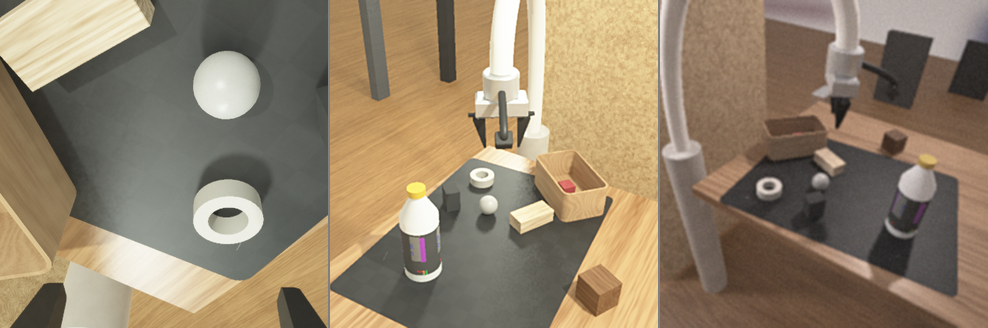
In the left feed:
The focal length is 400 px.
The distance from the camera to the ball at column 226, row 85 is 21.7 centimeters.
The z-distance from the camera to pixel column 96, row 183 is 32.3 centimeters.
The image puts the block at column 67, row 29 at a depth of 21.3 centimeters.
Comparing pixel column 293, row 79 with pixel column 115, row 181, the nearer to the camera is pixel column 293, row 79.
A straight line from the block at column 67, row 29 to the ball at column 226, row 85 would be 9.0 centimeters long.
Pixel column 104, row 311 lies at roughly 45.8 centimeters from the camera.
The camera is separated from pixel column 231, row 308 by 155.7 centimeters.
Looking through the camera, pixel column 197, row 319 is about 162.5 centimeters away.
